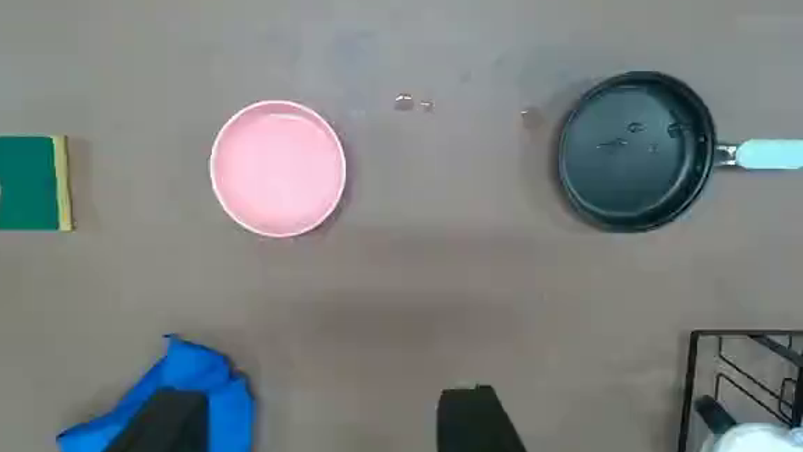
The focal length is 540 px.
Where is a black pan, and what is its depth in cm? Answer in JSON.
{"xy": [635, 154], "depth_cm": 57.3}
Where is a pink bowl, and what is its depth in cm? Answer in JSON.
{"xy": [278, 168], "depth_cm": 56.8}
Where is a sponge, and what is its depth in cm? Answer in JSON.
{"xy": [34, 183], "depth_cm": 57.4}
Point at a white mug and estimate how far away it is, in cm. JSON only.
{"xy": [747, 445], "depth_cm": 48.6}
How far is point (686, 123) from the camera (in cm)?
56.1
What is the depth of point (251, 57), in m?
0.57
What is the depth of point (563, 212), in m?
0.59
